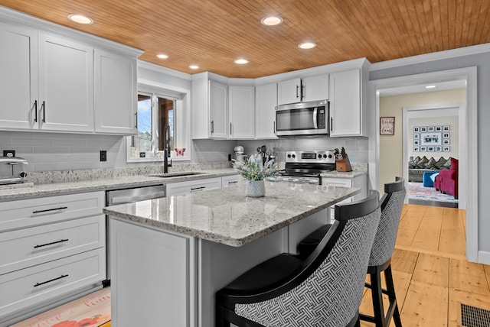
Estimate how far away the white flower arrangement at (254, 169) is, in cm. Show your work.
Opposite edges: (233, 168), (275, 168)
True span ≈ 26.0 cm
Apparent span = 275 - 233 = 42 px
Focal length ≈ 300 px
Distance from the camera = focal length · true span / apparent span = 300 · 26.0 / 42 = 185.7 cm
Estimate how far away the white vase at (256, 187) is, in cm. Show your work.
Opposite edges: (245, 188), (265, 188)
True span ≈ 12.5 cm
Apparent span = 265 - 245 = 20 px
Distance from the camera = focal length · true span / apparent span = 300 · 12.5 / 20 = 187.5 cm
